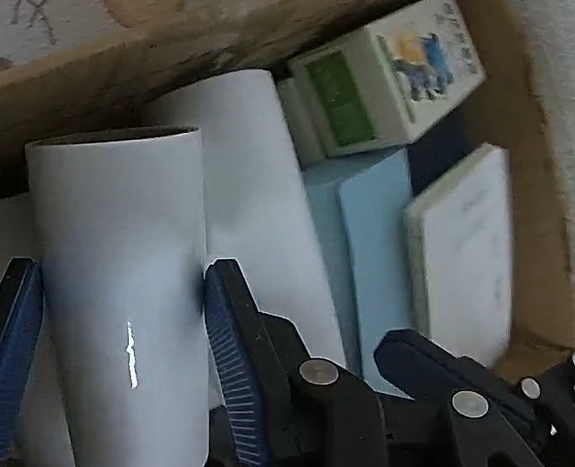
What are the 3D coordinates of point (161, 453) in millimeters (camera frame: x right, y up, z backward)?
(-28, -56, -120)

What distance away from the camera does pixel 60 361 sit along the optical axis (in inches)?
4.38

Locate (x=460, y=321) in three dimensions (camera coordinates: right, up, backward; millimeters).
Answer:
(86, -44, -242)

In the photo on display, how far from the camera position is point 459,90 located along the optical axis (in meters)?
0.214

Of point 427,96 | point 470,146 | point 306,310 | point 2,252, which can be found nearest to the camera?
point 2,252

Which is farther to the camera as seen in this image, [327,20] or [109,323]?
[327,20]

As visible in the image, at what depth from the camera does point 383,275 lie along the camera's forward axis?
0.688 ft

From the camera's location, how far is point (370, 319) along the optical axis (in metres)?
0.210

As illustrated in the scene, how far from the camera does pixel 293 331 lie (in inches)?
3.97

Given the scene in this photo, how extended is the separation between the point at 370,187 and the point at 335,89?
0.040 m

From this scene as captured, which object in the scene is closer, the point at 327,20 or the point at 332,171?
the point at 327,20

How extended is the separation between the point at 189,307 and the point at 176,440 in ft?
0.119

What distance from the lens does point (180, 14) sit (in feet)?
0.350

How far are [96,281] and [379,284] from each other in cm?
13.0

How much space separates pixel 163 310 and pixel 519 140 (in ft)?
0.671

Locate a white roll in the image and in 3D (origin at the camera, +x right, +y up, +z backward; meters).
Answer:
(119, 323), at (-0.035, -0.020, -0.108)

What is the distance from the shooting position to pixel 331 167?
0.207m

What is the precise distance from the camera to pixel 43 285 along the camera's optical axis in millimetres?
110
